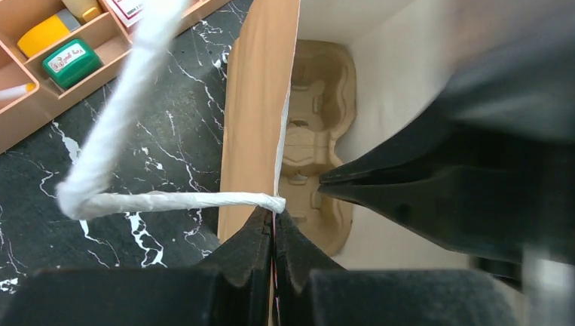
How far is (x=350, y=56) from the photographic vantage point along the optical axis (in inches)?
12.56

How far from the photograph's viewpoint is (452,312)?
0.03 m

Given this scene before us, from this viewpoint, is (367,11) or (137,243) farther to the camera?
(137,243)

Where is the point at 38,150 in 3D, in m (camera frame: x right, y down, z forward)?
(-0.243, -0.012, 0.306)

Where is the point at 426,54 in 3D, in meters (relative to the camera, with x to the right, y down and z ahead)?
(0.104, -0.080, 0.245)

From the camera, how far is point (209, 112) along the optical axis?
14.35 inches

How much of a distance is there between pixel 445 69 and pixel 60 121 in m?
0.35

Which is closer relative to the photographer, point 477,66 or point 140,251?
point 477,66

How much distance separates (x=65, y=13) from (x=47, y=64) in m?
0.05

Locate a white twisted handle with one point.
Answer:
(152,204)

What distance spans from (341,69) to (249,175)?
18.9 centimetres

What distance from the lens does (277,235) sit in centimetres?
10.1

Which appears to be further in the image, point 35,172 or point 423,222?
point 35,172

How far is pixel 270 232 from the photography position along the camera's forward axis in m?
0.11

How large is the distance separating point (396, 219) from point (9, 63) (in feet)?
1.16

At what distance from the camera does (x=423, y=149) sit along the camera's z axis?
0.12 metres

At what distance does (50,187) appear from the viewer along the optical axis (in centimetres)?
31.0

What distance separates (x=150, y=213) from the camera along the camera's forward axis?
1.128 feet
